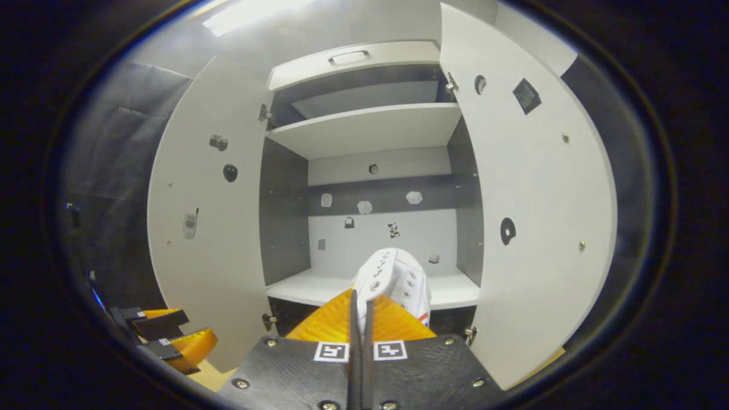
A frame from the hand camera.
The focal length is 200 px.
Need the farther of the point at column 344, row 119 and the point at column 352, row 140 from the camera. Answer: Comparing the point at column 344, row 119 with the point at column 352, row 140, the object at greater depth is the point at column 352, row 140.
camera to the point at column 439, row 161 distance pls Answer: Relative to the camera, the point at column 439, row 161 sits at a depth of 60.9 cm.
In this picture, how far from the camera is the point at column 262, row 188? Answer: The point at column 262, row 188 is at a depth of 44.3 cm.
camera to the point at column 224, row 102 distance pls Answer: The camera is separated from the point at column 224, row 102 by 27.9 cm.
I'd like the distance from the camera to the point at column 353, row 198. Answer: The camera depth at the point at column 353, row 198 is 66.1 cm.
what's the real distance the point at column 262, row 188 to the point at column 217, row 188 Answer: The distance separating the point at column 262, row 188 and the point at column 217, row 188 is roughly 15.4 cm.
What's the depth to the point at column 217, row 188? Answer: The range from the camera to the point at column 217, row 188 is 29.1 cm.
